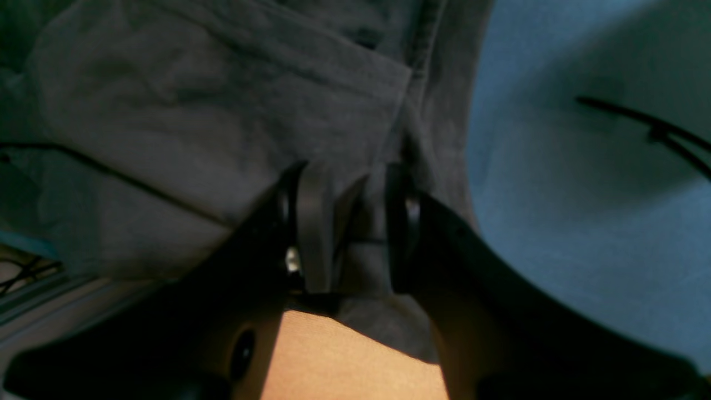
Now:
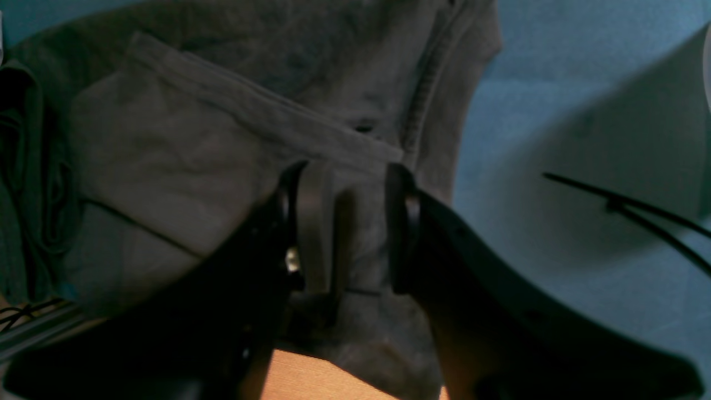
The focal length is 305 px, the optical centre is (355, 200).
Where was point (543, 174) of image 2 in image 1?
[576, 98]
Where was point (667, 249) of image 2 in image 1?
[707, 186]
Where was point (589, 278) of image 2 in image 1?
[619, 219]
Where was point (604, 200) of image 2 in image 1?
[647, 128]
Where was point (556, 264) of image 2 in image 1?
[584, 203]
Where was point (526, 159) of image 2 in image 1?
[559, 78]
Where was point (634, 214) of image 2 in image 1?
[679, 144]
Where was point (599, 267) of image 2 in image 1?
[632, 206]
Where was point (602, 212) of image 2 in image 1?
[643, 142]
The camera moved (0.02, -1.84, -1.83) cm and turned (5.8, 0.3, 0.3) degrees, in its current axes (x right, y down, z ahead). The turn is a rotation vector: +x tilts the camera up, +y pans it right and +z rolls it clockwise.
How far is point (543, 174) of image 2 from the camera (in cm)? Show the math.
In image 1: (576, 98)
Lens distortion: small
Corrected for the turn = (576, 98) rotated by (-5.8, -0.3, -0.3) degrees = (567, 131)
Parallax in y = 131 - 174 = -43 px
Pixels from centre = 131 - 200 = -69 px
Depth = (focal length × move down - pixels from centre × move ahead) / parallax = (305 × (-1.84) - (-69) × (-1.83)) / (-43) = (-561.2 - 126.27) / (-43) = -687.47 / (-43) = 16.0 cm
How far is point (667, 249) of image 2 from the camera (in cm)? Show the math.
In image 1: (707, 186)
Lens distortion: too large to triangulate
Estimated depth ≈ 14.9 cm
